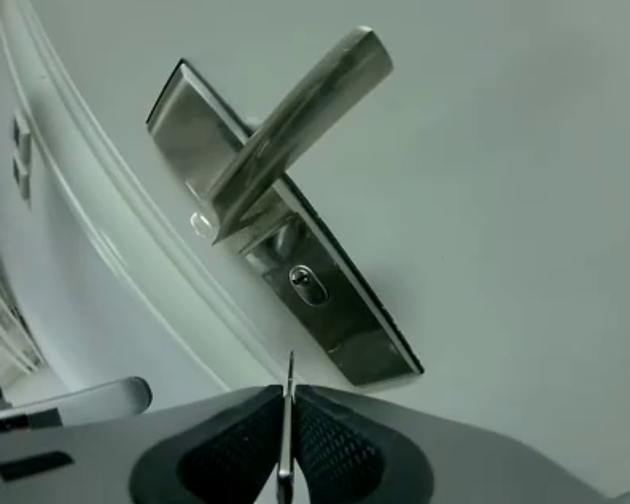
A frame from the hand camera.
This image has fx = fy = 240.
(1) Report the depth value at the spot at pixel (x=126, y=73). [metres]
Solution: 0.164 m.
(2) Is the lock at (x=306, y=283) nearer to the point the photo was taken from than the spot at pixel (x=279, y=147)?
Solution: No.
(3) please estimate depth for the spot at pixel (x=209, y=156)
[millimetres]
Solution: That's 163 mm.
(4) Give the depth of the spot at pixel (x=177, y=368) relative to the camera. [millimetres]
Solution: Roughly 320 mm.
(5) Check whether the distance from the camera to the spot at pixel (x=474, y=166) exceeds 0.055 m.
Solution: Yes.
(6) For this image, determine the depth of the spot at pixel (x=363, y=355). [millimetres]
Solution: Maybe 193 mm.
